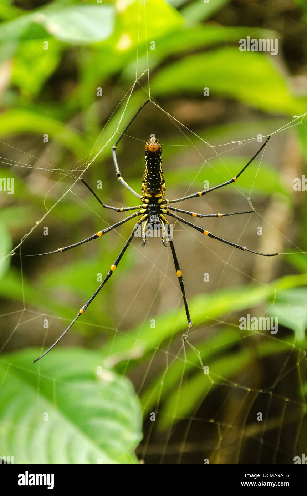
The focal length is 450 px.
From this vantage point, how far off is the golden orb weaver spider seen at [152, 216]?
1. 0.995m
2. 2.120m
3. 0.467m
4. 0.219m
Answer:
4
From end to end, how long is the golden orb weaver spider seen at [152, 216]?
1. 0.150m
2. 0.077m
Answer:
1
